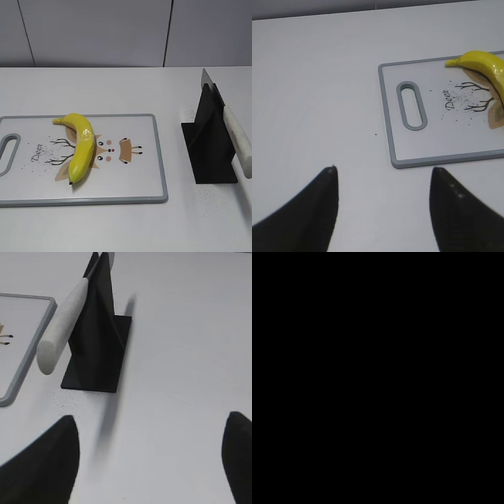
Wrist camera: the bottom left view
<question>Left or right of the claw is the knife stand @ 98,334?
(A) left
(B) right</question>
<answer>A</answer>
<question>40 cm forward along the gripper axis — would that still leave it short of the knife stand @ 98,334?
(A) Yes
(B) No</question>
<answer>B</answer>
